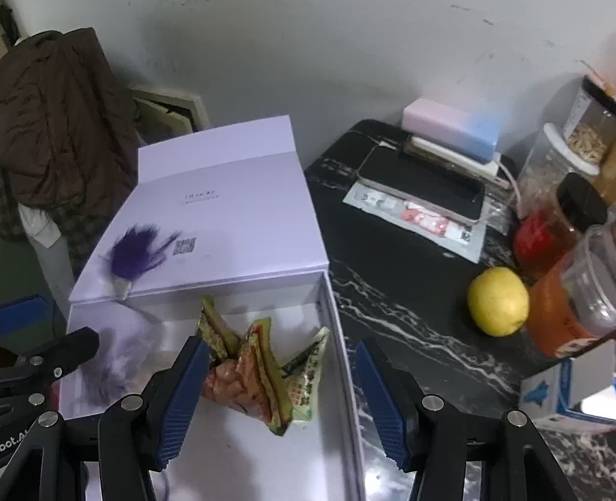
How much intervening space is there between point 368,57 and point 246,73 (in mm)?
253

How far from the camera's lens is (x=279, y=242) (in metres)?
0.229

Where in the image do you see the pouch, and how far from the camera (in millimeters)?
(116,359), 160 millimeters

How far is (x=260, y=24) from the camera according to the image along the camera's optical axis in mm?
386

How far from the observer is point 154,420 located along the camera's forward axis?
0.209ft

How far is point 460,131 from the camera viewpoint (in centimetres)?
28.9

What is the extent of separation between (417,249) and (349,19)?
303mm

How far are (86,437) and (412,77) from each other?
0.433 meters

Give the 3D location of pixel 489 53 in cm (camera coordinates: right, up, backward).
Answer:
(20.6, 21.8, -24.1)

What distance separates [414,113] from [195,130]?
0.596m

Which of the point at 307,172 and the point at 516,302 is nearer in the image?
the point at 516,302

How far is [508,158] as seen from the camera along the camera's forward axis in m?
0.316

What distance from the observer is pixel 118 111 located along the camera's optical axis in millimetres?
554

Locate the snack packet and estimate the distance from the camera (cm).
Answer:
(269,369), 17.6 cm

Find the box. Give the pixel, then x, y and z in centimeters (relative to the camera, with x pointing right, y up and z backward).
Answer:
(341, 344), at (2.1, -5.7, -17.8)

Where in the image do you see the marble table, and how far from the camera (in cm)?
[413, 280], 26.6 cm

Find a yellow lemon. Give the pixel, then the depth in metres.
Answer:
(498, 302), 0.203 metres

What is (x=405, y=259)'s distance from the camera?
278 millimetres

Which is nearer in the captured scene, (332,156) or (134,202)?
(134,202)

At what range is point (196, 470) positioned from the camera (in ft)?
0.581

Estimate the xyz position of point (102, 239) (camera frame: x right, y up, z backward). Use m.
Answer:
(-0.209, 0.013, -0.260)

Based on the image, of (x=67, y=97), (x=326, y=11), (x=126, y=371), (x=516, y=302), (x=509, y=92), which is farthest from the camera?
(x=67, y=97)
